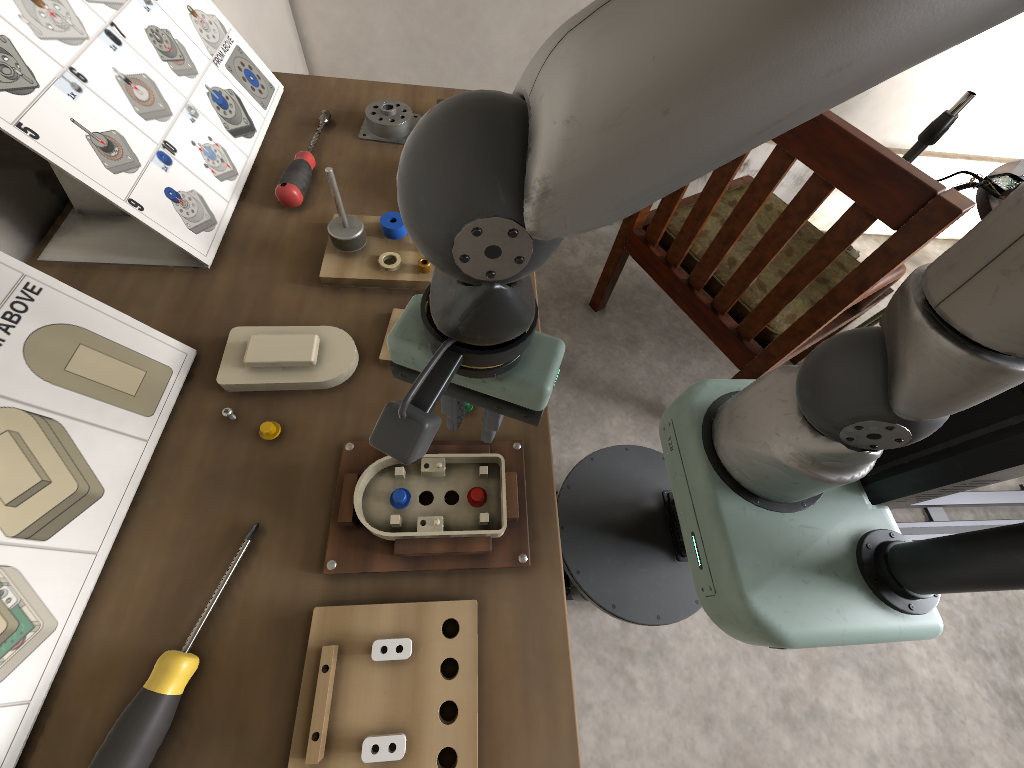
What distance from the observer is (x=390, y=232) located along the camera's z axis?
547 mm

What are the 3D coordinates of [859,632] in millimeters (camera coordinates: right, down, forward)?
(370, 265, 445)

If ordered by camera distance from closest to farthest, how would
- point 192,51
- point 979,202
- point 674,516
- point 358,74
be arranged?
point 192,51, point 674,516, point 979,202, point 358,74

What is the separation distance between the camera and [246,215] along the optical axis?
1.884 feet

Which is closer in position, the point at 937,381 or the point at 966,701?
the point at 937,381

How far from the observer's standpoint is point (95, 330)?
1.254ft

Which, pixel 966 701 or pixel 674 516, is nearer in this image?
pixel 674 516

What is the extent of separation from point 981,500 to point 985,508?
0.224 ft

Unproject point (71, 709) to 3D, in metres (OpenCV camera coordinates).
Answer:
(-0.329, 0.243, 0.312)

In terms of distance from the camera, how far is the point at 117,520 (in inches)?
14.54

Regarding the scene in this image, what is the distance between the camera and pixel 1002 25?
136.4 centimetres

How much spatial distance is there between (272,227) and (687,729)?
53.84 inches

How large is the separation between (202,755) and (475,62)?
5.665 feet

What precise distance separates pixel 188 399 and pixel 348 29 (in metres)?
1.42

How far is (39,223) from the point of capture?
0.52 metres

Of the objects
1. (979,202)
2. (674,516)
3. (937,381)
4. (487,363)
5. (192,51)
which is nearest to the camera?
(487,363)

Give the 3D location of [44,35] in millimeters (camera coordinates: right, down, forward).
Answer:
(-464, -346, 415)

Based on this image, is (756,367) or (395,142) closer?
(395,142)

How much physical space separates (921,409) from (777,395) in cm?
14.1

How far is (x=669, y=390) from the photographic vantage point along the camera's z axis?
1489 mm

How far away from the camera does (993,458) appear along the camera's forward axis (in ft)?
1.35

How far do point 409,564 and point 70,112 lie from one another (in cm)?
56.1

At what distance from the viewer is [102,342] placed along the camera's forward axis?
38.5 centimetres
